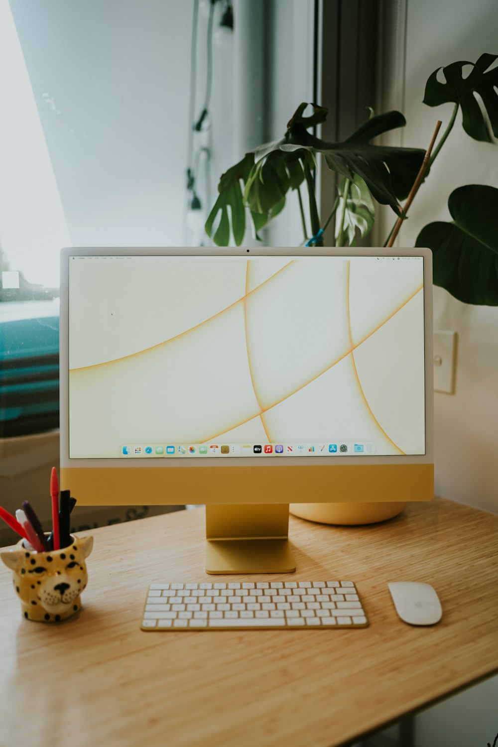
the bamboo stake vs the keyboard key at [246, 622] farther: the bamboo stake
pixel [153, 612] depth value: 100.0 centimeters
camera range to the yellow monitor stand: 119.1 centimeters
